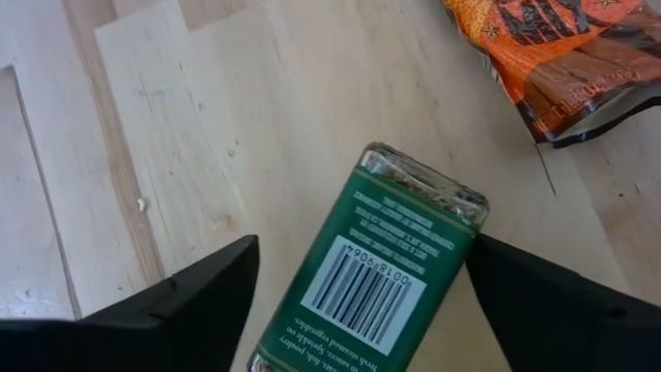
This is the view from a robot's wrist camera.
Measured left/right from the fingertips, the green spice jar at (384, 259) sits 0.2in to the right.
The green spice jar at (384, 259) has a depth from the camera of 3.8in.
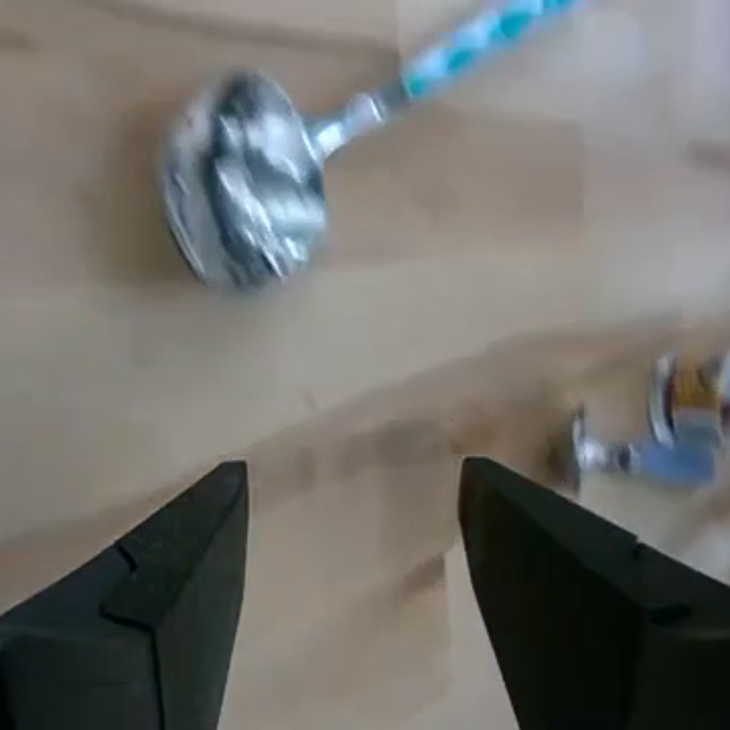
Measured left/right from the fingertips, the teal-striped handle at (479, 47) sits 1.6in to the right.
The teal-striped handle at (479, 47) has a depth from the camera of 7.4in.
